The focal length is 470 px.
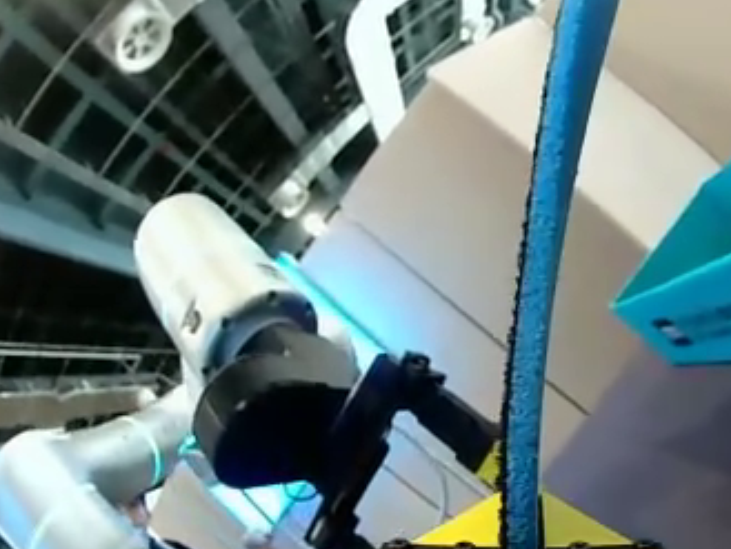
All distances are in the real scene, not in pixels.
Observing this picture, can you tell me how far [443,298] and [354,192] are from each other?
2.020ft

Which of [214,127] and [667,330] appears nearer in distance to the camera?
[667,330]

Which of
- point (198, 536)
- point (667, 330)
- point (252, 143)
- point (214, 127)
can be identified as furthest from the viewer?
point (252, 143)

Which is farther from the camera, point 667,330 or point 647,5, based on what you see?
point 647,5

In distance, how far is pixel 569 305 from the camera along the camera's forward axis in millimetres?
1702

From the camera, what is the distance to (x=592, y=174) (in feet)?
5.216

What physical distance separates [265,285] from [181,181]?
6030 mm

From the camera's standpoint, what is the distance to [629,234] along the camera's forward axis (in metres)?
1.501

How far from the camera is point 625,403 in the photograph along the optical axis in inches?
26.32

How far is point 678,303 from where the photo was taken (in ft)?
1.459

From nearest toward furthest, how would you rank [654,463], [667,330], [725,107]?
[654,463] → [667,330] → [725,107]

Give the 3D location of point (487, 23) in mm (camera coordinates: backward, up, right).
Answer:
(-5700, 3518, 1408)

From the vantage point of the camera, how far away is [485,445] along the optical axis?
195 mm

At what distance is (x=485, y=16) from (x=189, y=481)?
6.213 meters

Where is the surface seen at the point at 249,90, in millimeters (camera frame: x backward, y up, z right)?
(-5384, 2227, -1557)

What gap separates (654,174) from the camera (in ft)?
5.305

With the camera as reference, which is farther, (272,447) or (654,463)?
(654,463)

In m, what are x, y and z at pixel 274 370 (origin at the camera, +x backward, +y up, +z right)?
(-0.217, -0.043, -0.045)

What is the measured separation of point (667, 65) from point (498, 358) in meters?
1.573

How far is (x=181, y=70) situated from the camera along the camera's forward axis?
4.518 m

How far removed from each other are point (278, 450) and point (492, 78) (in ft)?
6.092

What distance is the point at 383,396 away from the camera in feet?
0.763

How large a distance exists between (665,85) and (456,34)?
4.946m
